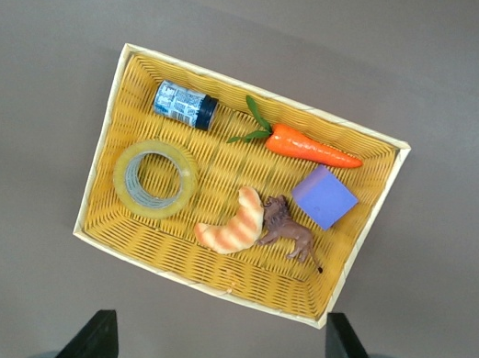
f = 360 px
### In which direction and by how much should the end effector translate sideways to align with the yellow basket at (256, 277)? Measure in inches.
1.0 in to the right

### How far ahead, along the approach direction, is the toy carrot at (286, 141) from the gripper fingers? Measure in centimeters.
33.7 cm

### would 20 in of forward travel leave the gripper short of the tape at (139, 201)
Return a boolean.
false

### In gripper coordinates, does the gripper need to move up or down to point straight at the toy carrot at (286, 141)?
up

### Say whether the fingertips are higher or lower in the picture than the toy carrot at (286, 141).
lower

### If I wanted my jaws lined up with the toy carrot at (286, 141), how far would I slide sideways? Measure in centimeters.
6.6 cm to the right

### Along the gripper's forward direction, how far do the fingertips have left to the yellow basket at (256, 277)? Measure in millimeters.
374 mm

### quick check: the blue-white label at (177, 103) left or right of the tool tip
left

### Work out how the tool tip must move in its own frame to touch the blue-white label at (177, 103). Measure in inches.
3.1 in to the left / 5.5 in up / 12.8 in forward

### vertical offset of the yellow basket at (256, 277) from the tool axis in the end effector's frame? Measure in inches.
4.6 in down

